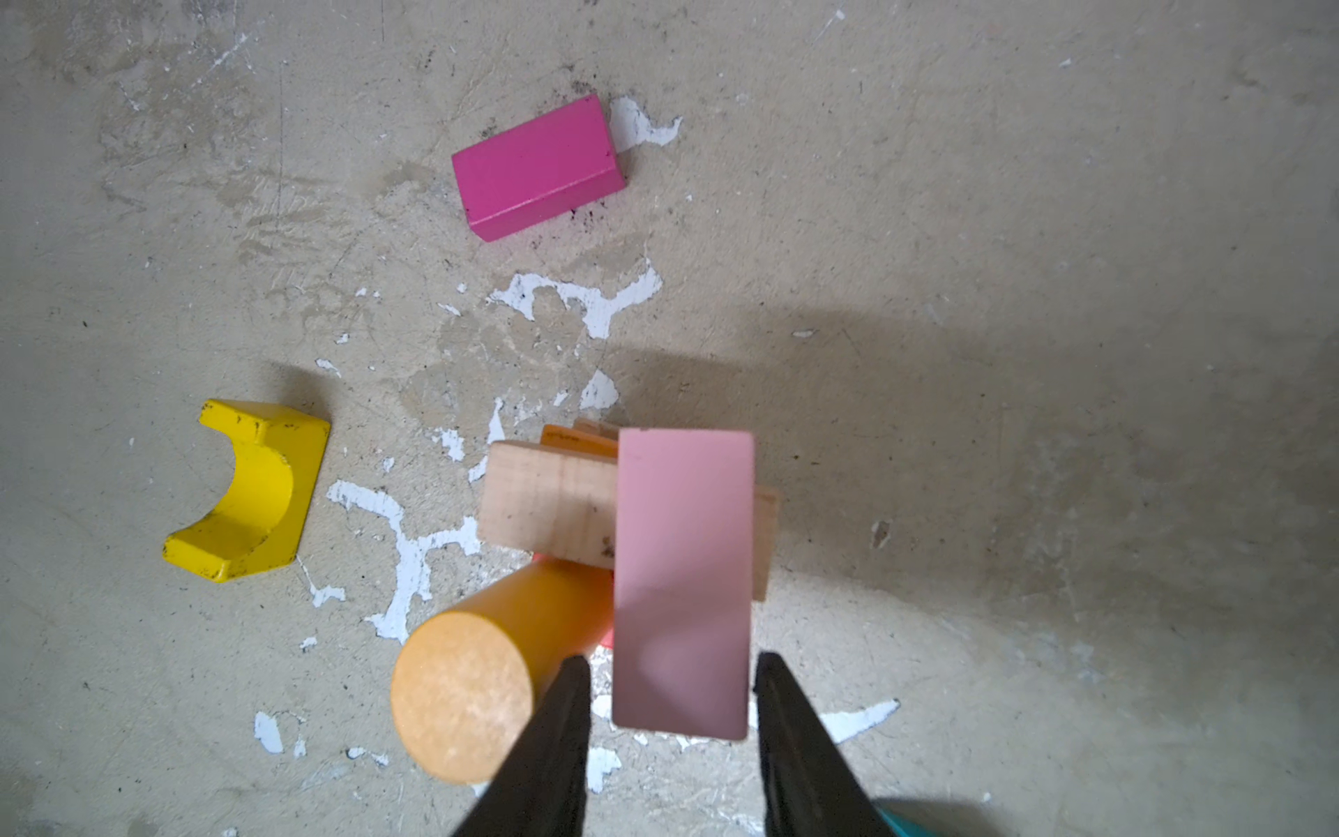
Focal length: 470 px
The pale pink bar at (685, 472) less wide than 1.8 inches?

yes

What is the longest dimension of the magenta block at (546, 167)? Use a full sentence.

The span of the magenta block at (546, 167) along its longest direction is 2.3 inches.

Please determine how far apart the orange cylinder at (476, 667) and the pale pink bar at (685, 472) are. Use a full sentence.

Going straight from the orange cylinder at (476, 667) to the pale pink bar at (685, 472) covers 2.0 inches.

